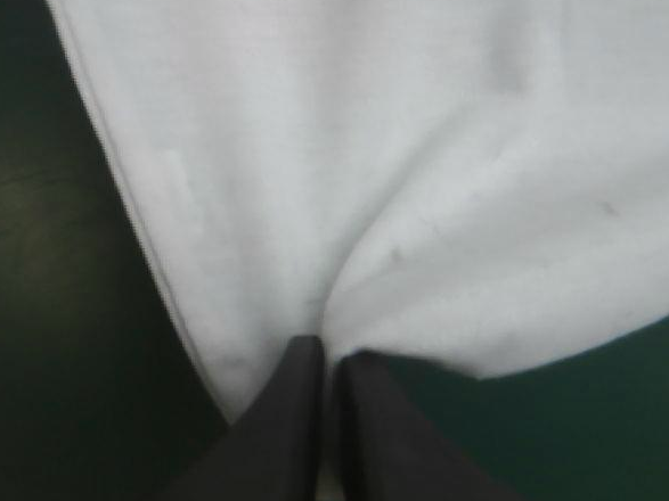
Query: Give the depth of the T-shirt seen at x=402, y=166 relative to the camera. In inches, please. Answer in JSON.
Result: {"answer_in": 5.1}
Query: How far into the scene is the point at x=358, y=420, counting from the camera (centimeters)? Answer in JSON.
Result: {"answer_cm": 8.6}
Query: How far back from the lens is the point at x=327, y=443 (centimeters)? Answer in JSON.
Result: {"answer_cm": 12.0}
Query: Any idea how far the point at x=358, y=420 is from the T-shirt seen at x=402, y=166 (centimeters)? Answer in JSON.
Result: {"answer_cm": 6.3}
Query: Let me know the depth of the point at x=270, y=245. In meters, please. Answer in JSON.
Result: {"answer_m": 0.123}
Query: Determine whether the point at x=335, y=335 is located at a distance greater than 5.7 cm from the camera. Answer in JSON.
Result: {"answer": true}
